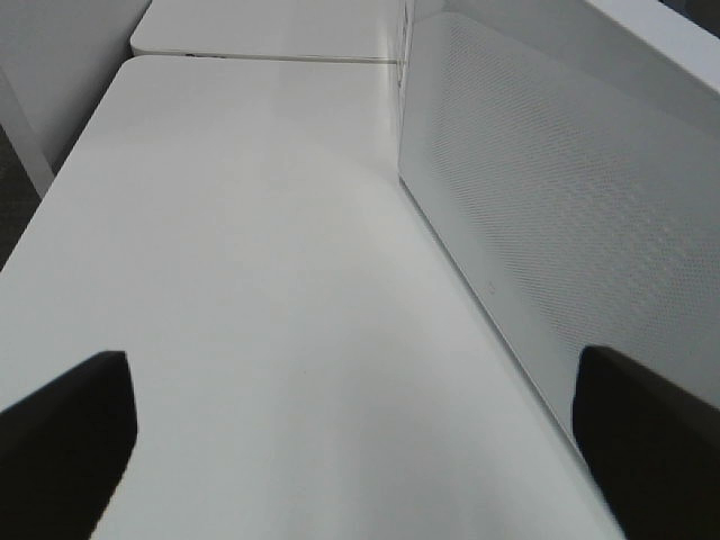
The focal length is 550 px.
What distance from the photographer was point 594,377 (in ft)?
0.37

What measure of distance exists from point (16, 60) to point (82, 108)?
107mm

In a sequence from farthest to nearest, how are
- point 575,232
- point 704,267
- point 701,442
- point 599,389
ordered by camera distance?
point 575,232 > point 704,267 > point 599,389 > point 701,442

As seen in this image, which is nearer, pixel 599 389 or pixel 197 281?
pixel 599 389

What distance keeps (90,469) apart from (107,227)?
0.36 meters

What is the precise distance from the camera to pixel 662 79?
0.682 feet

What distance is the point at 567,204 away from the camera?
279mm

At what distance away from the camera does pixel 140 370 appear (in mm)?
350

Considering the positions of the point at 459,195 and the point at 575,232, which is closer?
the point at 575,232

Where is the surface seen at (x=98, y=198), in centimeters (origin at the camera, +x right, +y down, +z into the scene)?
(-21.0, -3.8, 45.2)

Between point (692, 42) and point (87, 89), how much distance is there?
0.55 metres

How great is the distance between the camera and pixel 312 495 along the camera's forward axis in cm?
29.4

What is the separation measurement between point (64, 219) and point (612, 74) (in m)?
0.39

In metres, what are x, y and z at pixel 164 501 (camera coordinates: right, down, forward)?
(-0.101, 0.134, 0.293)

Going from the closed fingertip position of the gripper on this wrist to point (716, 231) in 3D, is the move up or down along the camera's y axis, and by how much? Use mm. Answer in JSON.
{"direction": "up", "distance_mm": 37}

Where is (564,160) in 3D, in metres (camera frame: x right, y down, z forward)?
(0.101, -0.042, 0.274)

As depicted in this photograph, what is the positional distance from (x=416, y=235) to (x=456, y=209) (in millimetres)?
42

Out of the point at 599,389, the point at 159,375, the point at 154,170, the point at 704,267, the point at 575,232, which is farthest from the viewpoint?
the point at 154,170

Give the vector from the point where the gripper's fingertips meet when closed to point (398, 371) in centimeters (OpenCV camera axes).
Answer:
(2.5, 4.6, 22.3)

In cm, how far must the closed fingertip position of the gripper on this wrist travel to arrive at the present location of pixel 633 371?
5.5

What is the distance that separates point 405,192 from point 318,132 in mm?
111

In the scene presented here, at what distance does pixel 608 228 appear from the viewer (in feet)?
0.84

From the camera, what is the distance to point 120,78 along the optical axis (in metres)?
0.58

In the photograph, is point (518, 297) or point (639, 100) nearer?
point (639, 100)

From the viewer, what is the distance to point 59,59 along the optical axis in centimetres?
52.2

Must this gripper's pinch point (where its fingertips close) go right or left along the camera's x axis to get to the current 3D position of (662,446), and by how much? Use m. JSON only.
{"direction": "right", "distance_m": 0.050}

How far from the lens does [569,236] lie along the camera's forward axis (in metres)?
0.28
